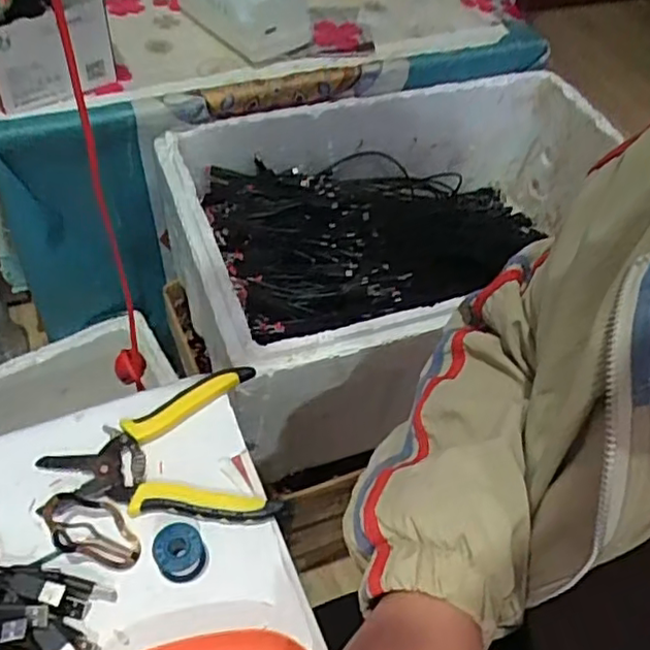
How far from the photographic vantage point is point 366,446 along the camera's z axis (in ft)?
2.402

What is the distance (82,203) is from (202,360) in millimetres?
247

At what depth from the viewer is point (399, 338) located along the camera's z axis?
58.2 cm

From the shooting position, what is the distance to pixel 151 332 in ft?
2.955

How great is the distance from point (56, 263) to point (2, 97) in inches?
8.23

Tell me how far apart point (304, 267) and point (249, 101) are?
0.215 metres

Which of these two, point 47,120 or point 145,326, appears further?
point 145,326

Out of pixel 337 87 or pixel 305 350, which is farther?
pixel 337 87

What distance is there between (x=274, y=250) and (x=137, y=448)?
26.4 centimetres

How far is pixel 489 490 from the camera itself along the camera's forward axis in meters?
0.328

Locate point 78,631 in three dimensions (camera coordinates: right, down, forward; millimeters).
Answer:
(-147, 183, 398)

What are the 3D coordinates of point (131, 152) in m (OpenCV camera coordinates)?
(-0.209, -0.186, 0.721)

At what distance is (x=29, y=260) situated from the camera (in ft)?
2.564

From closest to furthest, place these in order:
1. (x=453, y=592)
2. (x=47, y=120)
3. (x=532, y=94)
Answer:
(x=453, y=592)
(x=47, y=120)
(x=532, y=94)

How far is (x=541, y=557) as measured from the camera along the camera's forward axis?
0.311 metres

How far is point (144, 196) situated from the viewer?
2.621ft

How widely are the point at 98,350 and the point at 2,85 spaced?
0.356 meters

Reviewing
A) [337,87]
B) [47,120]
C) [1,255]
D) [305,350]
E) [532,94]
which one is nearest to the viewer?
[305,350]

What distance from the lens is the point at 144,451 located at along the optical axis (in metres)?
0.474

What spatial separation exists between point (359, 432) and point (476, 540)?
1.276ft

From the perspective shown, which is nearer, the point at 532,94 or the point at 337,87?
the point at 337,87

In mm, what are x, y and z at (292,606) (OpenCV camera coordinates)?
(-20, 176, 418)

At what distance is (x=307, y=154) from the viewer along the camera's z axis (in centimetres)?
80.5
